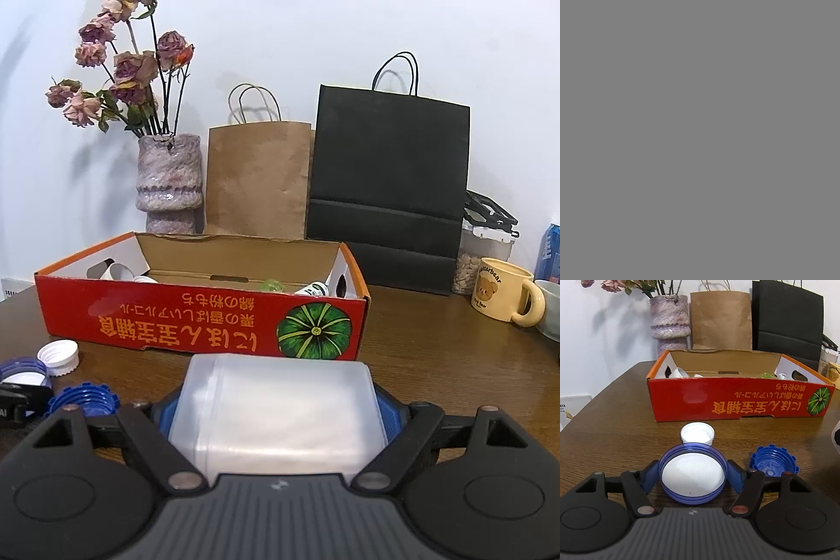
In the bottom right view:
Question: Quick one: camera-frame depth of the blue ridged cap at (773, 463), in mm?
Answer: Depth: 162 mm.

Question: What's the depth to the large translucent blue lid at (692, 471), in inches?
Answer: Depth: 5.7 in.

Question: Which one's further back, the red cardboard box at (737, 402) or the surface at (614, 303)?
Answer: The surface at (614, 303) is farther.

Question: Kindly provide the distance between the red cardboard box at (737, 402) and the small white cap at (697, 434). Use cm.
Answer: Roughly 7.8 cm.

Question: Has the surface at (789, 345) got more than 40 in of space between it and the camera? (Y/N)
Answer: N

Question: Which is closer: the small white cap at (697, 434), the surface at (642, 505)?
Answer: The surface at (642, 505).

